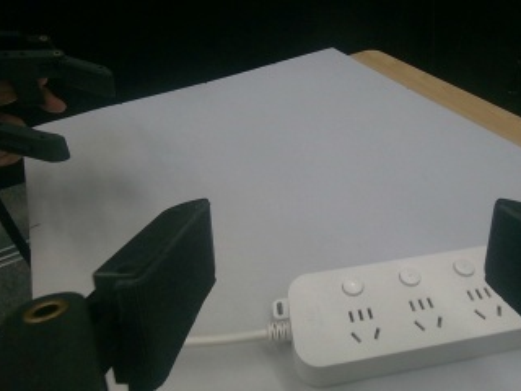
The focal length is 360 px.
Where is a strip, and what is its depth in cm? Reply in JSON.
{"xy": [406, 313], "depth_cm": 23.3}
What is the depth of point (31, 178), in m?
0.386
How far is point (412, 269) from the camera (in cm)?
25.7
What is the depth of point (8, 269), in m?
1.116
